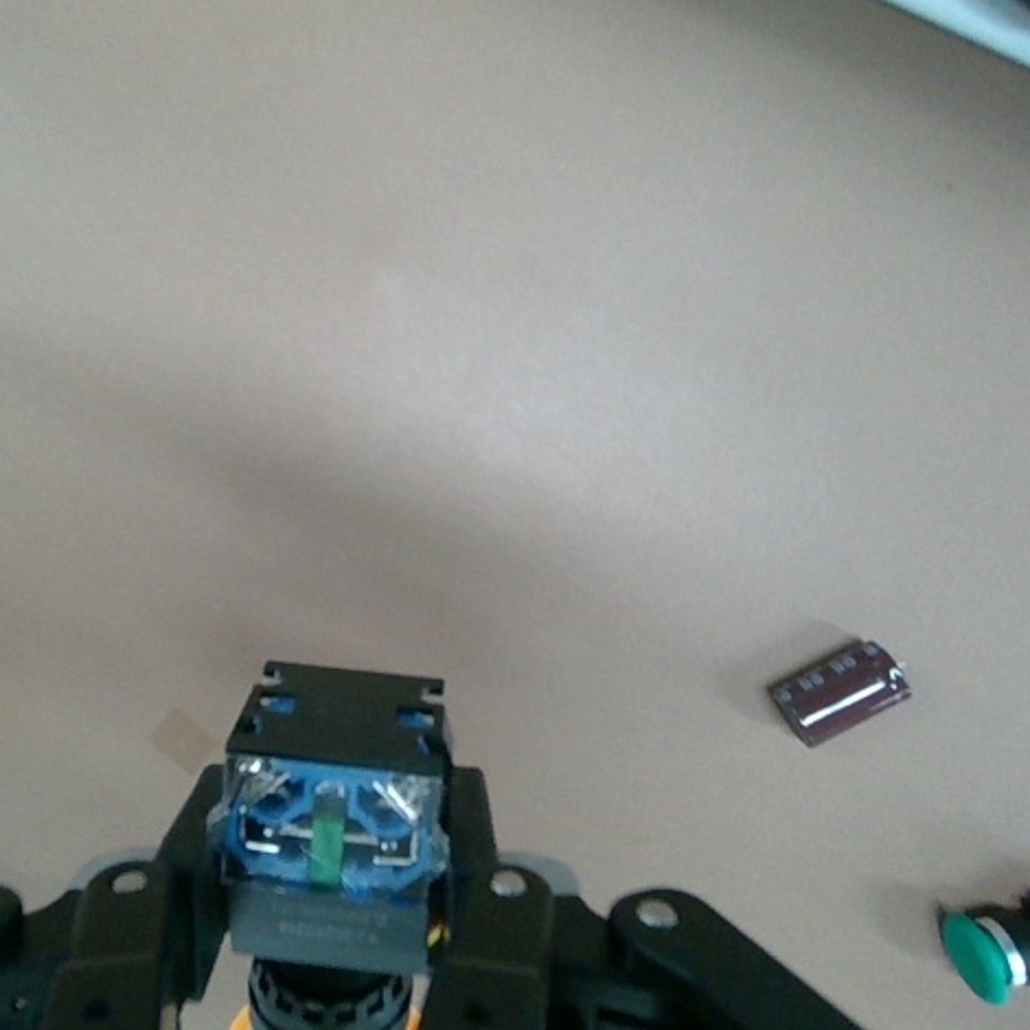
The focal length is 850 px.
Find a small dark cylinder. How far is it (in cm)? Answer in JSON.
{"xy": [842, 693], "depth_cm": 38.2}
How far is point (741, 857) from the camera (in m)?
0.42
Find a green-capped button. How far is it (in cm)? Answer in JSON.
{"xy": [1006, 947], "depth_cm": 38.6}
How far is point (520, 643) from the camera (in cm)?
41.4
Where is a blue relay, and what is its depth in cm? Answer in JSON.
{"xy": [332, 820], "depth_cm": 13.7}
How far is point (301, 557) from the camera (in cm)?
41.9
